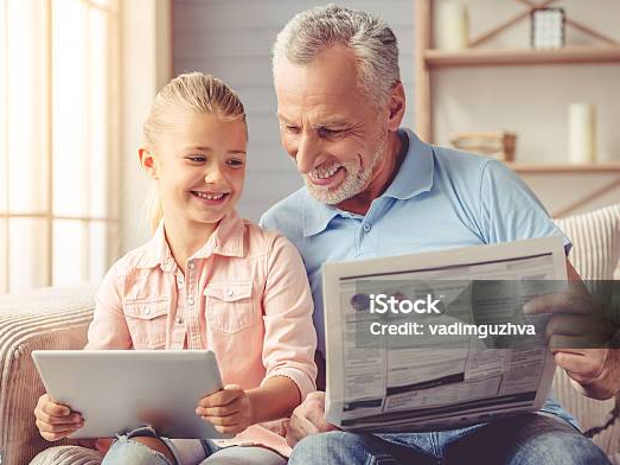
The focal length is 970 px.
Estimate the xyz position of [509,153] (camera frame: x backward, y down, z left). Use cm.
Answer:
(-377, -30, -77)

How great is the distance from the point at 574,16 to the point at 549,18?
0.17m

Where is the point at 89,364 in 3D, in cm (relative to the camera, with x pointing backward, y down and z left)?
(-135, 18, 31)

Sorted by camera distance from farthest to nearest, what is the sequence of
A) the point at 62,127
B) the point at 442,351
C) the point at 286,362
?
the point at 62,127 > the point at 286,362 > the point at 442,351

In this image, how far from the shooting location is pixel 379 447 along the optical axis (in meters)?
1.37

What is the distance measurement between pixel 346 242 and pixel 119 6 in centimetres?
256

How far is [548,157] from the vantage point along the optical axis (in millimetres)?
3911

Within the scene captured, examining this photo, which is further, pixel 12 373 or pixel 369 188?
pixel 369 188

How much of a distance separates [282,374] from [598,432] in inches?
31.4

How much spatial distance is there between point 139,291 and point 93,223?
2.08 metres

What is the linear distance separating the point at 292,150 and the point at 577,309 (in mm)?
592

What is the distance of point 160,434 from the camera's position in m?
1.47

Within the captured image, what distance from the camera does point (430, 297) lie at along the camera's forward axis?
126cm

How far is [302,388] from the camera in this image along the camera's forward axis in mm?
1507

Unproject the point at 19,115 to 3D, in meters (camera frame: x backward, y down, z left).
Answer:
(-2.95, -0.36, 0.89)

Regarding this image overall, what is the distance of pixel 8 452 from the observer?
1506 millimetres

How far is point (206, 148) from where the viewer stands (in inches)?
62.5

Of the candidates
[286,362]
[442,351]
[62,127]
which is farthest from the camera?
[62,127]

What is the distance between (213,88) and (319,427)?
58 centimetres

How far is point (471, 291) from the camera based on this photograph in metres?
1.27

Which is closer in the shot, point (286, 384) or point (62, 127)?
point (286, 384)

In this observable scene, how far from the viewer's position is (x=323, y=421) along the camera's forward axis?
1.46 m

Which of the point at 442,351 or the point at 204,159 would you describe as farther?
the point at 204,159
